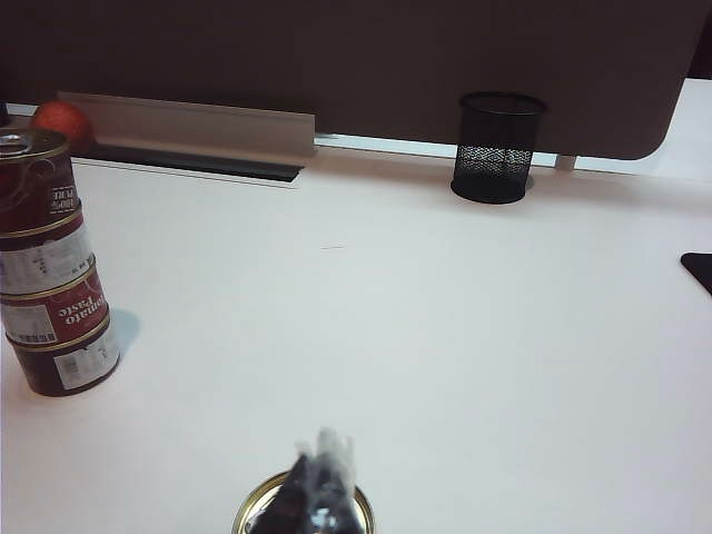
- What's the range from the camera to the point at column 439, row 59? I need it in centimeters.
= 60.2
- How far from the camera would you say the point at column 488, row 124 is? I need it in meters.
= 0.517
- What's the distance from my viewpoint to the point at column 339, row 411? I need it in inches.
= 11.6
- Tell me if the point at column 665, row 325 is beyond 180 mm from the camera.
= yes
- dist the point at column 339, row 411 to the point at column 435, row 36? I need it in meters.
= 0.469
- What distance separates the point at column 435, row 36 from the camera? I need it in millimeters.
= 589
